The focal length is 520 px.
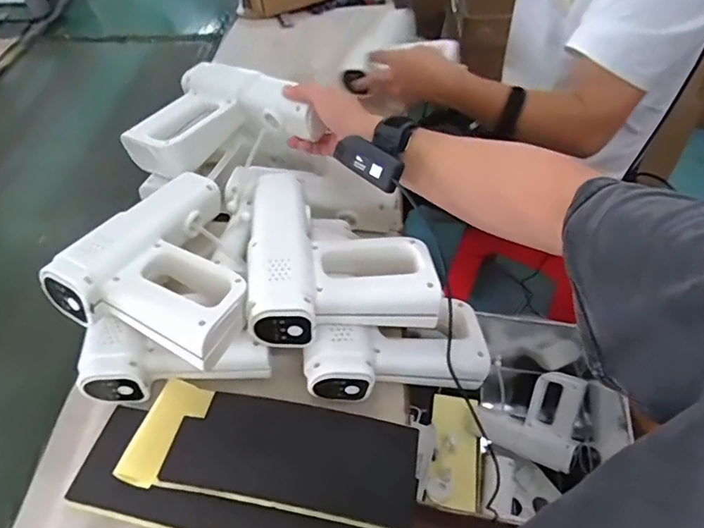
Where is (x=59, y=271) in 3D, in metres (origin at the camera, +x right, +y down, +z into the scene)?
(-0.262, 0.006, 0.463)

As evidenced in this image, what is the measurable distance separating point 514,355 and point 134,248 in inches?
34.15

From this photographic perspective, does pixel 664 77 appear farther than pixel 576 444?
No

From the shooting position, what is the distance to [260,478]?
0.449 meters

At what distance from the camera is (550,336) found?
106.0 cm

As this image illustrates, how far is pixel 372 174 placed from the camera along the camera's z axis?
508 millimetres

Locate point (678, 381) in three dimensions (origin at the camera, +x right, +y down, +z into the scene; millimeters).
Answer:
(206, 74, 331)

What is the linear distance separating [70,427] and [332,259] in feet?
0.988

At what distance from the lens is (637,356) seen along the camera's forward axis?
35.9 centimetres

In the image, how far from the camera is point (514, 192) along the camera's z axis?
0.474m

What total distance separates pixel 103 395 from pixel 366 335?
0.859 feet

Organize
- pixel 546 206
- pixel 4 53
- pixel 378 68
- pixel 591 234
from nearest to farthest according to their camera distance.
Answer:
pixel 591 234 → pixel 546 206 → pixel 378 68 → pixel 4 53

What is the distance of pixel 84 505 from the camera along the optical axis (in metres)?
0.455

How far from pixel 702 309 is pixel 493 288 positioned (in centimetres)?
89.1

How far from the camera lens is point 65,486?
1.528ft

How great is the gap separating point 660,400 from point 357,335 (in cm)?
25.2

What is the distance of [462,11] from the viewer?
124.5cm

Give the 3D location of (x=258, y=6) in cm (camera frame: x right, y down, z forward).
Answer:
(-19.0, -52.4, 105.0)

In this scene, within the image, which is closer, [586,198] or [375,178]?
[586,198]

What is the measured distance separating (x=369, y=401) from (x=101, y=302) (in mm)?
270

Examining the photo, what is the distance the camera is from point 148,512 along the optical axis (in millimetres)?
446

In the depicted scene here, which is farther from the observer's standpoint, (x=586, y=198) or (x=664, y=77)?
(x=664, y=77)

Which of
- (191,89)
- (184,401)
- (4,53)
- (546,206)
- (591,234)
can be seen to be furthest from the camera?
(4,53)
